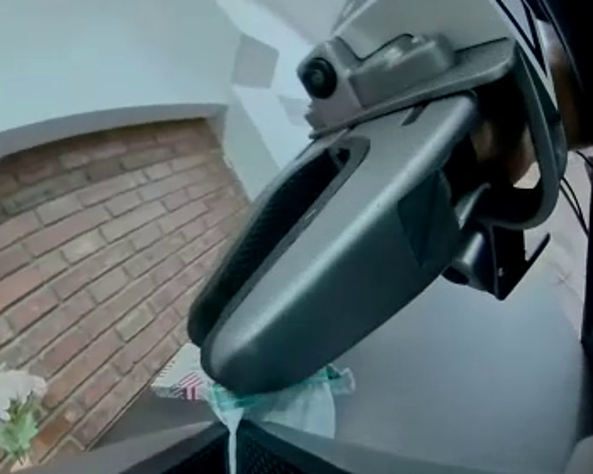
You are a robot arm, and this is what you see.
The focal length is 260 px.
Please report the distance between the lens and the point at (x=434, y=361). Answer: ~0.323 metres
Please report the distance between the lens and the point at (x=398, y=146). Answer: ~0.080 metres
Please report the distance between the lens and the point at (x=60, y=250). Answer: ~0.450 metres
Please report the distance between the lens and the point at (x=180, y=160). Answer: ~0.902 metres
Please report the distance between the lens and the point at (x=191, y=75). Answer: ~0.906 metres
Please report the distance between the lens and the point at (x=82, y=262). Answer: ~0.488 metres
